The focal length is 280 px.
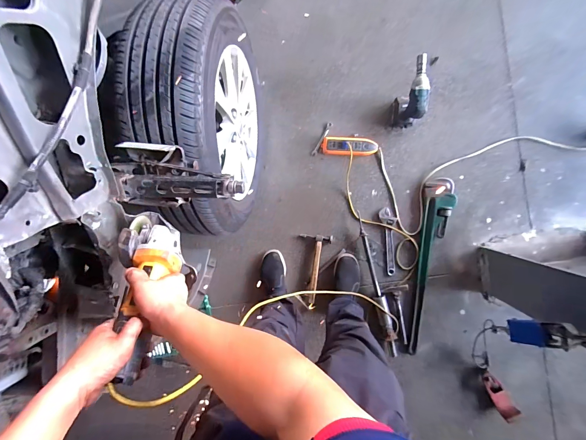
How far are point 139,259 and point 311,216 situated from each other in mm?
837

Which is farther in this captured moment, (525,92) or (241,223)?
(525,92)

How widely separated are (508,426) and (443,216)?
92.2 cm

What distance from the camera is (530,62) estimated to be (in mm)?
1105

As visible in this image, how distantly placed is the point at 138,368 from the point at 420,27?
153.1 cm

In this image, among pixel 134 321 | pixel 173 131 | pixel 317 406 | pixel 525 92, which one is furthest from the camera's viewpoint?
pixel 525 92

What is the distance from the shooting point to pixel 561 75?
1.136 metres

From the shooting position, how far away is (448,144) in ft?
3.926

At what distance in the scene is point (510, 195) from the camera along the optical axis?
116.7 centimetres

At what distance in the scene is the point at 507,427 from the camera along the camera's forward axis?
1177mm

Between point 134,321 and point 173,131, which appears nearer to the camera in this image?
point 134,321

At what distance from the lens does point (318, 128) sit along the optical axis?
1.228 m

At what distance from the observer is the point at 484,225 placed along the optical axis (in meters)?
1.169

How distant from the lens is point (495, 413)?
1189mm

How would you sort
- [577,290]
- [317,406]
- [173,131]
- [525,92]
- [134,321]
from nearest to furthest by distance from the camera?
[317,406], [134,321], [173,131], [577,290], [525,92]

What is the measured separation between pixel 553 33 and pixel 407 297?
1.335 m

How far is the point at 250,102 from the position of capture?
1078 mm

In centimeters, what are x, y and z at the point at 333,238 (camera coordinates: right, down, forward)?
(17.4, 8.0, 122.2)

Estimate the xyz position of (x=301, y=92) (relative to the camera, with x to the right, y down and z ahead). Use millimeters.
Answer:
(36, -549, 1213)

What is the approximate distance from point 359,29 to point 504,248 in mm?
1121

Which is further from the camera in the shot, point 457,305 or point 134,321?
point 457,305

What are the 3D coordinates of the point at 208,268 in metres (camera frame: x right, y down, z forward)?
(-0.325, 0.185, 1.079)

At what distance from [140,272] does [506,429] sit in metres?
1.563
